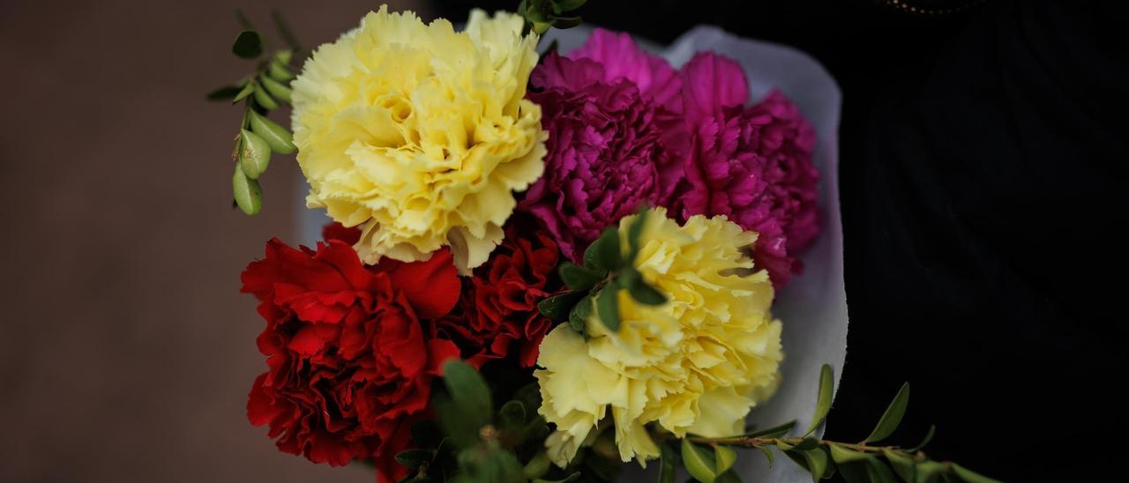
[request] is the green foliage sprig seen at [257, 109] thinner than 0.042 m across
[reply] Yes.
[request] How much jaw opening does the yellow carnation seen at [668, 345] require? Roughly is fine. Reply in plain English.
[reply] Width-wise, the yellow carnation seen at [668, 345] comes in at 0.07 m.
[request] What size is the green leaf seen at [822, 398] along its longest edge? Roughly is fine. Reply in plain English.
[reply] The longest visible dimension of the green leaf seen at [822, 398] is 0.02 m.
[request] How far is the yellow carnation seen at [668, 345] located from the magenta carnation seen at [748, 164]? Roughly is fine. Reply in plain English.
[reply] distance from the yellow carnation seen at [668, 345] to the magenta carnation seen at [748, 164] is roughly 0.06 m
